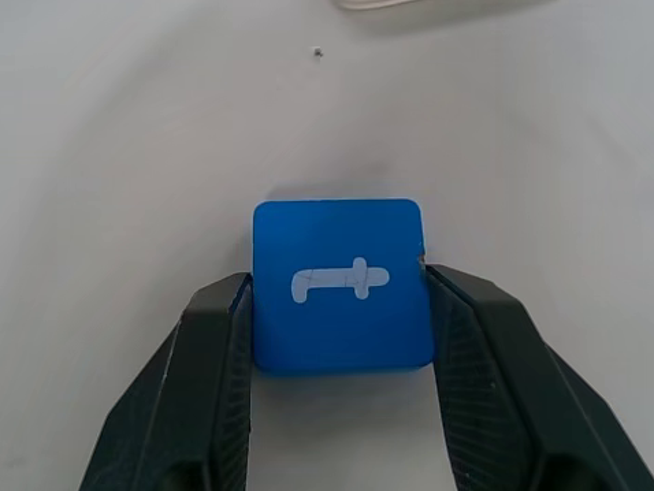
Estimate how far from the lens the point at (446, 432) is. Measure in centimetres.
Roughly 8.8 centimetres.

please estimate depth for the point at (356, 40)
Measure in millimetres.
About 129 millimetres from the camera.

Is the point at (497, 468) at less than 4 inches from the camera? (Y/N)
Y

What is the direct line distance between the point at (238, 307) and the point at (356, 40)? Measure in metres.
Somewhere around 0.078 metres.

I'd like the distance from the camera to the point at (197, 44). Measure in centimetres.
Looks like 12.4 centimetres.

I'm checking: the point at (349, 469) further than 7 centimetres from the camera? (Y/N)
Y

